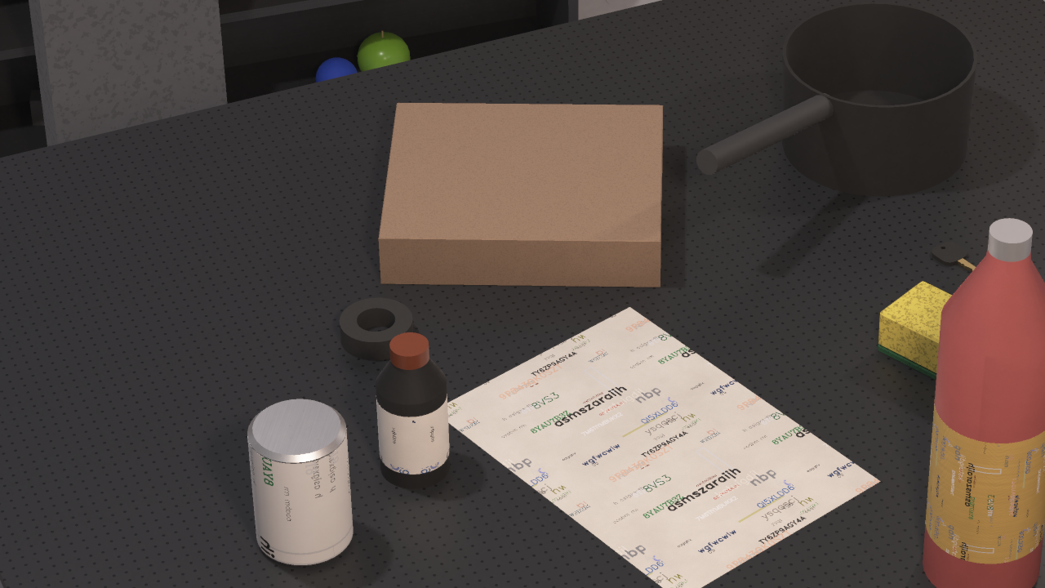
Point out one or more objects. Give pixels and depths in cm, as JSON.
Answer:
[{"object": "bottle", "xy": [989, 424], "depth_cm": 231.3}, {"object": "can", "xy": [300, 482], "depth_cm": 240.8}]

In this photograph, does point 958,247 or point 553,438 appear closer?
point 553,438

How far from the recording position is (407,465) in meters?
2.52

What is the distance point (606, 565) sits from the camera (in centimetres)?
245.8

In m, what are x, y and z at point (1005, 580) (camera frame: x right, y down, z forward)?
(0.357, 0.212, 2.404)

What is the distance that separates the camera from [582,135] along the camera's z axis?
9.295 feet

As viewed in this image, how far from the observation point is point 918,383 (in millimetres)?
2626

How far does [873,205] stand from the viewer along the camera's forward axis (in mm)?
2825

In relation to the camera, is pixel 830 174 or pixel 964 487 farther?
pixel 830 174

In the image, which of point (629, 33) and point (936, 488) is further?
point (629, 33)

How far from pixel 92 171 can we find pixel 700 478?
0.68m

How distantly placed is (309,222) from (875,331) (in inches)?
19.86

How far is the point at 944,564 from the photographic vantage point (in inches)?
94.91

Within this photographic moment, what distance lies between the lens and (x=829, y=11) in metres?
2.90

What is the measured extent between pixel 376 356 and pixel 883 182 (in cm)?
48.7

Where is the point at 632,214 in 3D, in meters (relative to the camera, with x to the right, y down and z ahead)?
(0.093, -0.067, 2.737)

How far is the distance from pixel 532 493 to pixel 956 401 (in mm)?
375

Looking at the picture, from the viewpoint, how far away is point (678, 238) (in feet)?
9.16
